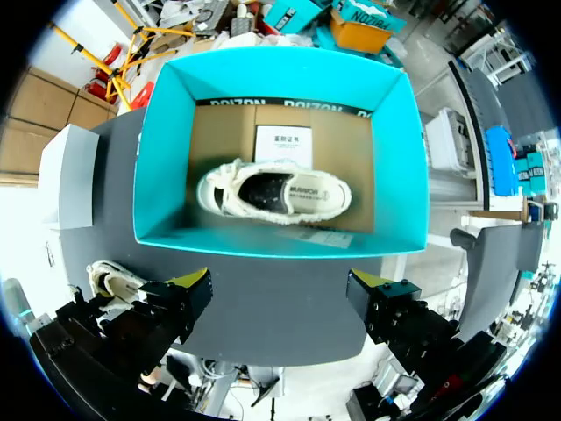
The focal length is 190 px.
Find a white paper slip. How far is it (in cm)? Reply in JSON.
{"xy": [277, 142], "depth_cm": 34.6}
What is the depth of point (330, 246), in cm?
22.3
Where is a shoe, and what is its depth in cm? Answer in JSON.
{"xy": [279, 192], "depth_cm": 25.7}
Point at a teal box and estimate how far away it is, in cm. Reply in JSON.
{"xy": [189, 79], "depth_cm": 24.7}
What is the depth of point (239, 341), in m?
0.353
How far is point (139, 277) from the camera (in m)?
0.350
